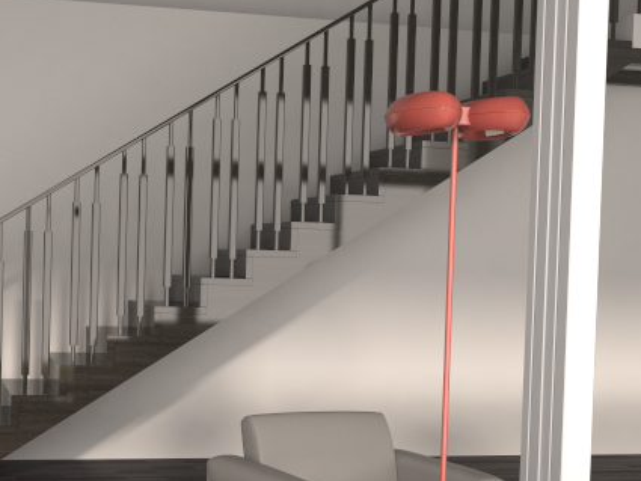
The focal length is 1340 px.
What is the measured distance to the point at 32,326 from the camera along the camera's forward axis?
862 centimetres

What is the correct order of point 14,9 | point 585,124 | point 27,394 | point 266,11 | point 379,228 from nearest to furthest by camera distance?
point 585,124, point 27,394, point 14,9, point 379,228, point 266,11

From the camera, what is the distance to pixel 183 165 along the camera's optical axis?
8923mm

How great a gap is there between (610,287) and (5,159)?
442 cm

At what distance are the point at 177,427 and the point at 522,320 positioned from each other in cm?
261

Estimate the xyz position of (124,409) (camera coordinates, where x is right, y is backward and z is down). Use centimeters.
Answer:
(-130, -879, 112)

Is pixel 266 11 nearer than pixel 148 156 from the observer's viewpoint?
No

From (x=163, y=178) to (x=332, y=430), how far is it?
12.0ft

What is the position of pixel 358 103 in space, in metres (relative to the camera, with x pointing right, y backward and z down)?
(0.25, -9.29, -0.94)

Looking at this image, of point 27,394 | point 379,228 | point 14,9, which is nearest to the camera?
point 27,394

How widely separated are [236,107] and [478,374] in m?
2.83

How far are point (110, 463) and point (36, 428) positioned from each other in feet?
3.35

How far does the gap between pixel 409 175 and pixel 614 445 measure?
292cm

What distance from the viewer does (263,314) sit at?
29.8ft

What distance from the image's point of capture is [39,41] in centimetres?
866

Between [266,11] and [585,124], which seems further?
[266,11]

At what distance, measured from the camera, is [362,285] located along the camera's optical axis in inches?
366

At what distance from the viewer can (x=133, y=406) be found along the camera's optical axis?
881cm

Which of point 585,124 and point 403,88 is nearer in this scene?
point 585,124

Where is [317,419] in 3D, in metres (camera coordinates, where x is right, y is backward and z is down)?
(-0.01, -5.61, 0.76)

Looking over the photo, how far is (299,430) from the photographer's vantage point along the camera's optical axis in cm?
553

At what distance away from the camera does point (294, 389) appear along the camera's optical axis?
30.0 ft

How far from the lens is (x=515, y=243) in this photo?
9.63 m
